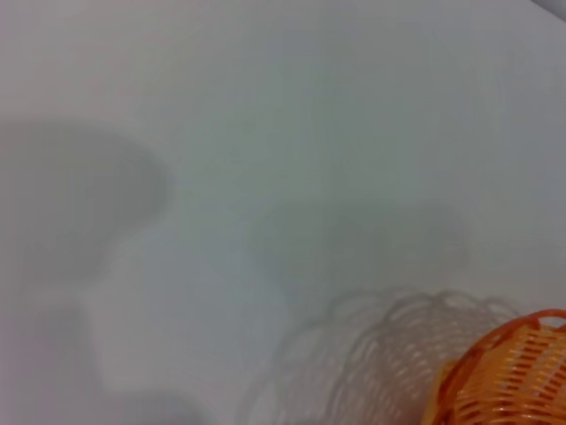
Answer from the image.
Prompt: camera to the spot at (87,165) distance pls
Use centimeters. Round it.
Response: 17

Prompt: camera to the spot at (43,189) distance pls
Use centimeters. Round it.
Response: 17

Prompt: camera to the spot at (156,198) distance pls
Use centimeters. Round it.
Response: 18

